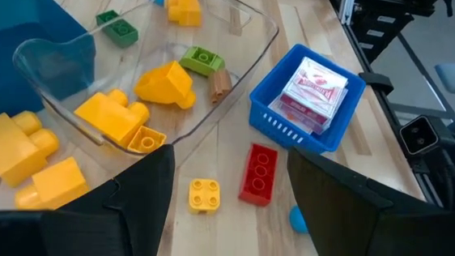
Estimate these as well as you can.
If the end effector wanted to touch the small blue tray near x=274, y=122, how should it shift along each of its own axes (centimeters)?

Move the gripper 6.7 centimeters to the right, 6.5 centimeters down and 20.1 centimeters forward.

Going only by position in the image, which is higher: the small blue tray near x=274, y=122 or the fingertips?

In the image, the small blue tray near x=274, y=122 appears higher than the fingertips.

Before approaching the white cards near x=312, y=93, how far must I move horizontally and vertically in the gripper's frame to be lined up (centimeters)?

Aligning the claw with the white cards near x=312, y=93 in the end effector's frame takes 11.8 centimeters to the right and 3.5 centimeters down.

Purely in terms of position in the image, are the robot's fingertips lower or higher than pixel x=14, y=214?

The robot's fingertips are higher in the image.

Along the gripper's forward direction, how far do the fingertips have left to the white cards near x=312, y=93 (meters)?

0.224 meters more.

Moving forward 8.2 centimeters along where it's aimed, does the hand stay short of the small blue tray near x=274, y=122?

Yes.

